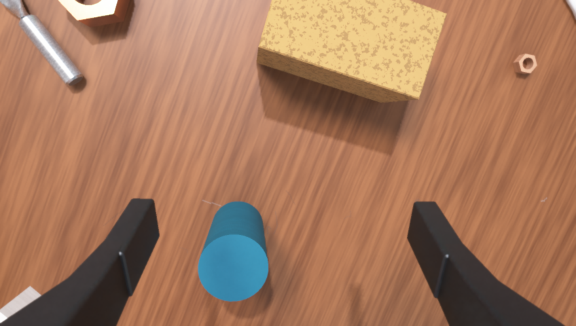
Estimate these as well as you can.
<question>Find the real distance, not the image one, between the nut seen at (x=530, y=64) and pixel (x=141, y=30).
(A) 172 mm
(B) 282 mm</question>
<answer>(B)</answer>
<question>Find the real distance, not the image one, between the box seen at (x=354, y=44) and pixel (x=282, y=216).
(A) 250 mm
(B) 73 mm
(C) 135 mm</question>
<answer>(C)</answer>
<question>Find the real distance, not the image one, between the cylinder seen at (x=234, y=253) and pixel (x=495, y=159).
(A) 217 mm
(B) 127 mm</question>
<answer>(A)</answer>
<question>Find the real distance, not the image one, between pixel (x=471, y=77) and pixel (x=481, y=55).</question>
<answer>17 mm</answer>
